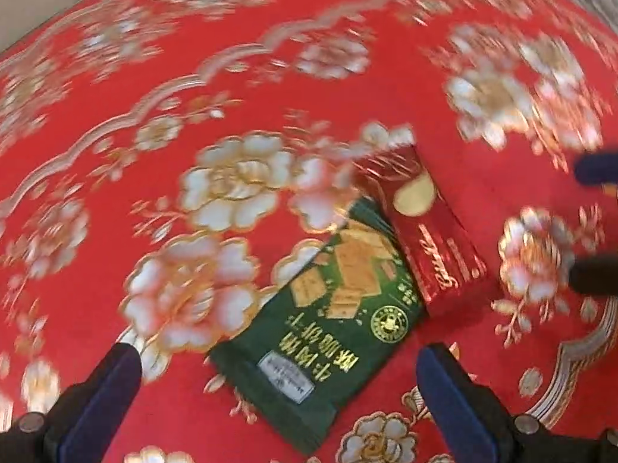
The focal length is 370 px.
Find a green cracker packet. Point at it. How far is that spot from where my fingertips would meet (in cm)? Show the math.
Where the fingertips would meet: pixel (276, 339), depth ≈ 13.1 cm
Green cracker packet: pixel (336, 322), depth ≈ 13.0 cm
Ahead = object depth - fingertip depth = 13.0 - 13.1 = -0.1 cm
Right of the fingertips ≈ 2.2 cm
Down from the fingertips ≈ -0.6 cm
Total distance = √(ahead² + right² + down²) = √((-0.1)² + 2.2² + (-0.6)²) = 2.3 cm
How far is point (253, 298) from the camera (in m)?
0.150
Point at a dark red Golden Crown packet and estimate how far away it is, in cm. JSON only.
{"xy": [452, 276], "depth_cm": 12.7}
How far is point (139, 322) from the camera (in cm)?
15.1
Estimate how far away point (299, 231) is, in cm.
16.0
